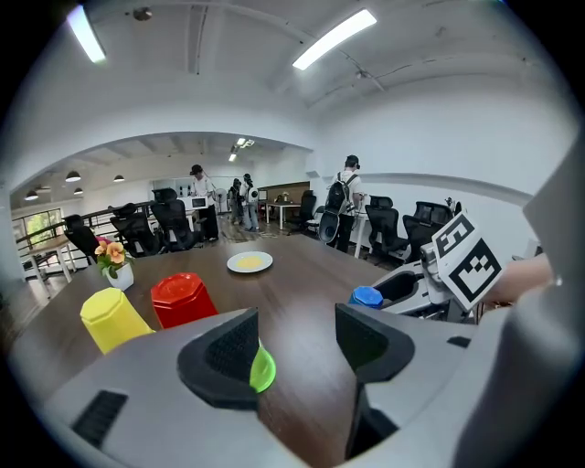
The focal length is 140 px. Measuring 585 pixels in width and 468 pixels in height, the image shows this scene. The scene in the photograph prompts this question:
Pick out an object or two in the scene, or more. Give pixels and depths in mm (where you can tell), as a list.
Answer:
- blue cup (367, 297): 186 mm
- green cup (264, 369)
- plate (250, 261): 465 mm
- table (301, 280): 383 mm

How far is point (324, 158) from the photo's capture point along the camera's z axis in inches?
110.64

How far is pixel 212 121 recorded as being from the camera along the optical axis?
67.65 inches

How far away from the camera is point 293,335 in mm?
214

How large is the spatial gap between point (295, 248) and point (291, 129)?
2.943 meters

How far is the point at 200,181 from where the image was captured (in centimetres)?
226.5

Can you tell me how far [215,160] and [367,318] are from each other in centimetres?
601.2

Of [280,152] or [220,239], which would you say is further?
[280,152]

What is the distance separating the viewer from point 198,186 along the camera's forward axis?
89.99 inches

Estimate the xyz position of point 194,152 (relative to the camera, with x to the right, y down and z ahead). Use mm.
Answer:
(-3669, -3132, 3905)

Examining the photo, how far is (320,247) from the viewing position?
2.118 ft

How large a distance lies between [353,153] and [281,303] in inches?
111.88

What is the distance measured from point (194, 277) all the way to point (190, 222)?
240.8 centimetres

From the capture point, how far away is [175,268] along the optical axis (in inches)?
15.22

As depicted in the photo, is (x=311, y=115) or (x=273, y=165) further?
(x=273, y=165)

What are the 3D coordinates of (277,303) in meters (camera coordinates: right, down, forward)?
(-0.039, 0.148, 0.293)

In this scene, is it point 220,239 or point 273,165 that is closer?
point 220,239

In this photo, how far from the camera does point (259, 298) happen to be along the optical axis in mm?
304
